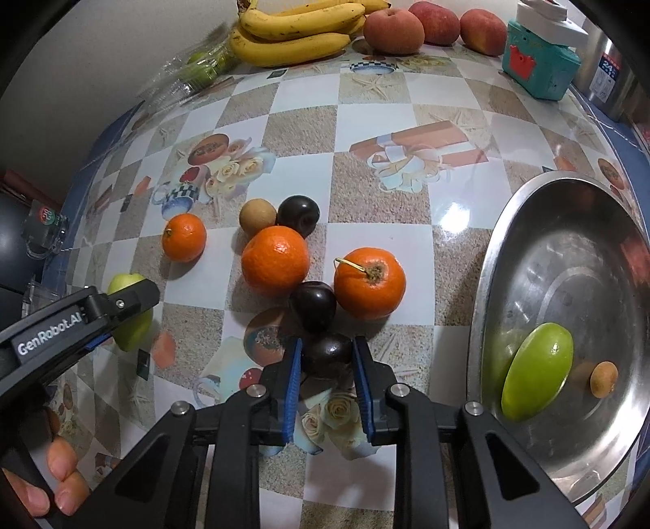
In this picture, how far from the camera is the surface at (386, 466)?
113 mm
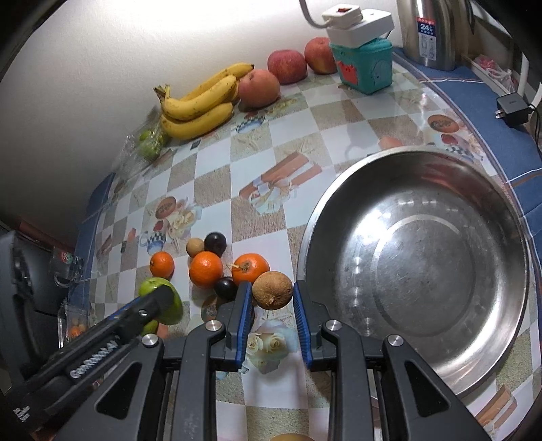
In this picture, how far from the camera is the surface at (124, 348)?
74 mm
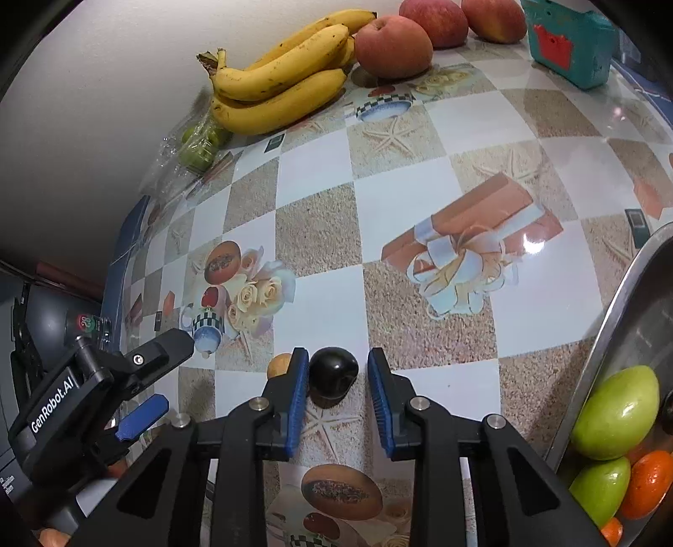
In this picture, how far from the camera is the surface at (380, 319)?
136 mm
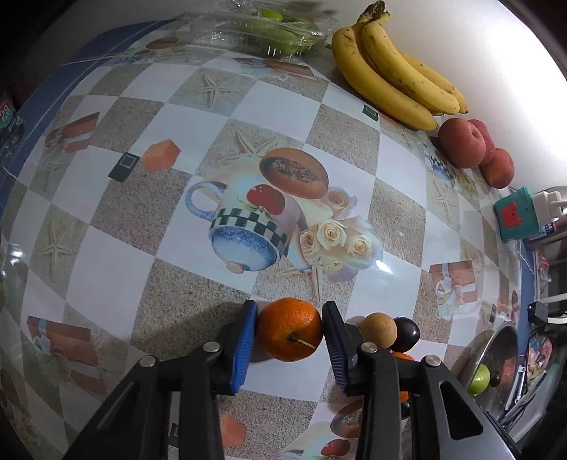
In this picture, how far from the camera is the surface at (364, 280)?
151 mm
